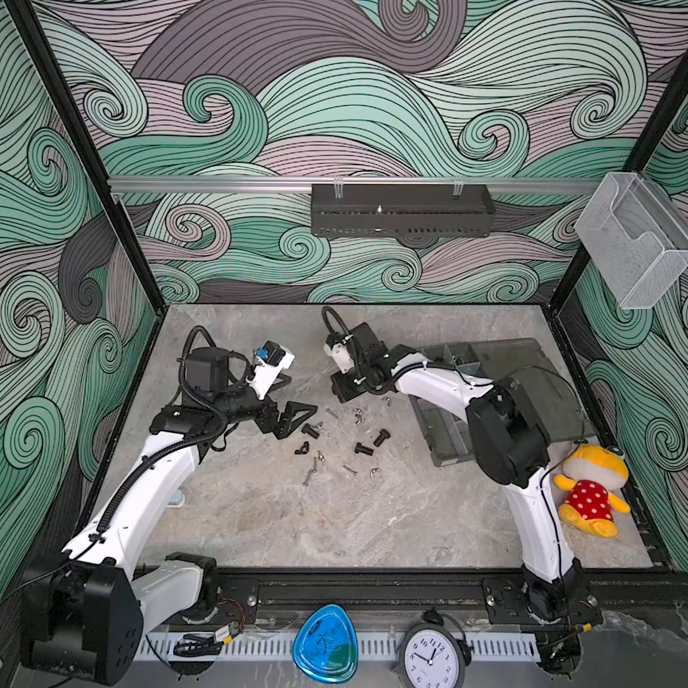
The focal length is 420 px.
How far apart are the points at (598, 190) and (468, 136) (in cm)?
32.3
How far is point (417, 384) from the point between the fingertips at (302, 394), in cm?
22.1
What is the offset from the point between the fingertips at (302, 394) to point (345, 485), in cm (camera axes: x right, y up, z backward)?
8.2, -21.0, -11.2
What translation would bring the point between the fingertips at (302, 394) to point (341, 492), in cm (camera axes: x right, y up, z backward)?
7.5, -22.2, -10.4
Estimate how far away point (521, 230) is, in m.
1.089
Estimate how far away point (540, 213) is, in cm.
105.0
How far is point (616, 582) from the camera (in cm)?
77.9
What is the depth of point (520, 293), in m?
1.254
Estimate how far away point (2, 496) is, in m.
0.701
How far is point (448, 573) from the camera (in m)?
0.799
